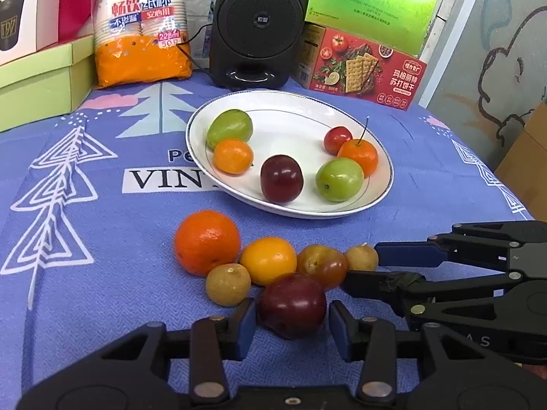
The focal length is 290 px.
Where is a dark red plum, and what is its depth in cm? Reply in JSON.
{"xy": [292, 306], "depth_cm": 13.8}
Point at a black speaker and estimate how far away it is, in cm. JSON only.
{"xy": [259, 31], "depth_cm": 29.9}
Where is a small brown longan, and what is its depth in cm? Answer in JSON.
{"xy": [362, 258], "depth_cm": 18.3}
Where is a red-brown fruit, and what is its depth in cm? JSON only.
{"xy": [322, 266], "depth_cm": 17.0}
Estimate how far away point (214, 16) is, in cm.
27.5
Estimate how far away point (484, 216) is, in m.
0.307
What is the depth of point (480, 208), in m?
0.318
